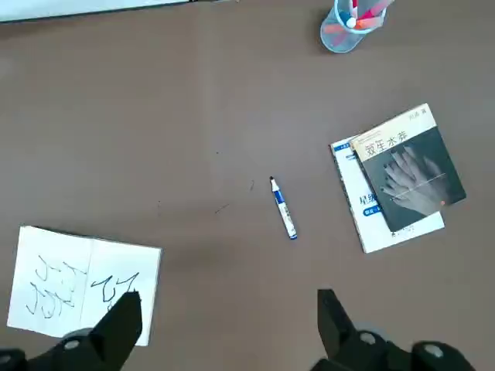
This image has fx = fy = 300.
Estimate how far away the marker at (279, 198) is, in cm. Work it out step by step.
Physical size ≈ 13.7 cm
Edge pixels: (271, 176), (294, 239)
Size in pixels = √((294 - 271)² + (239 - 176)²) = 67 px
Distance from the camera = focal length × physical size / size in pixels = 300 × 13.7 / 67 = 61.3 cm
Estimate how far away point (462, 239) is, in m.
0.626
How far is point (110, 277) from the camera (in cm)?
61.6
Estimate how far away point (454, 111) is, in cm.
61.4
